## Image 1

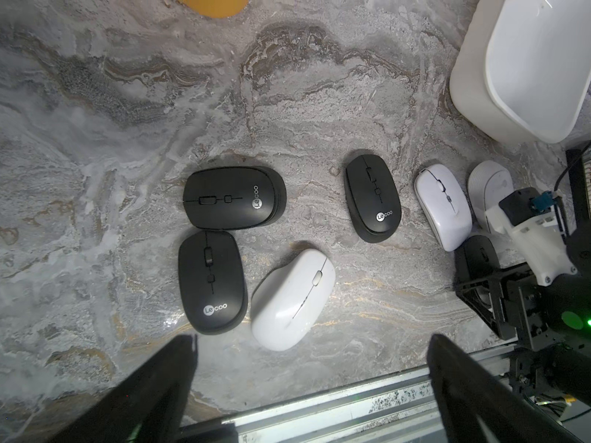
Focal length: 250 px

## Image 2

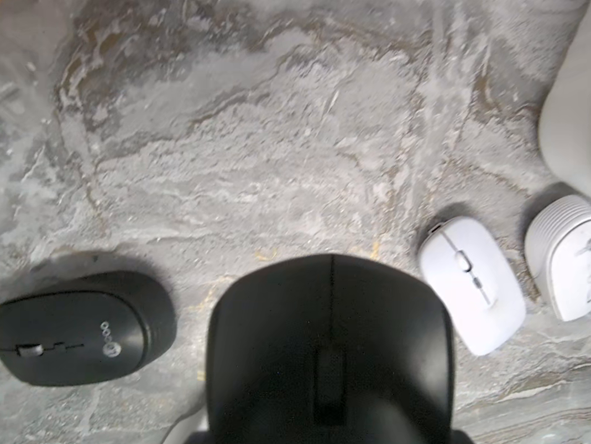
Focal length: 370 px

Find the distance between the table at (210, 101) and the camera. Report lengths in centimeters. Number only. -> 22.8
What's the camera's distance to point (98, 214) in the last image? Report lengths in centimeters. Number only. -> 23.4
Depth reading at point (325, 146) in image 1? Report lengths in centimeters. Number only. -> 28.1
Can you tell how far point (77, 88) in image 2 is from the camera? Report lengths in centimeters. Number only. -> 22.0
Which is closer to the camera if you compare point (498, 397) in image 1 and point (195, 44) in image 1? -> point (498, 397) in image 1
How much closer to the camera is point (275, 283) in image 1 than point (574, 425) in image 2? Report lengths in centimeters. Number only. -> 5.3
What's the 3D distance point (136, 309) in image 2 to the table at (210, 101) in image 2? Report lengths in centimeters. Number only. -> 12.0
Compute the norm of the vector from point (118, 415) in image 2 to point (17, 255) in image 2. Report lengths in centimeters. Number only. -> 11.6
